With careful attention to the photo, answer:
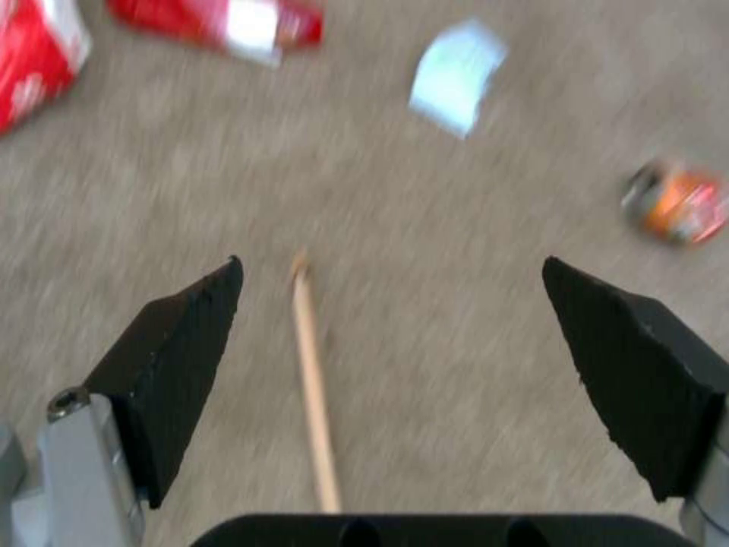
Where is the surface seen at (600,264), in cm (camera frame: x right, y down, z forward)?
(30.8, -0.9, 47.9)

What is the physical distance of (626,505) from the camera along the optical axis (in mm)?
391

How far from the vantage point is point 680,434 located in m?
0.076

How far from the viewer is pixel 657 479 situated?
8.1 centimetres

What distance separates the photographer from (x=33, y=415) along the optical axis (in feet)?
0.941

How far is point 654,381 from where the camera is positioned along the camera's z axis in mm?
83

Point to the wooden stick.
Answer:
[315,381]

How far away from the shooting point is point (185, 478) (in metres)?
0.301

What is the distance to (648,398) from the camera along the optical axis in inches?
3.31

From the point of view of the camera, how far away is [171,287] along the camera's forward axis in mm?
341
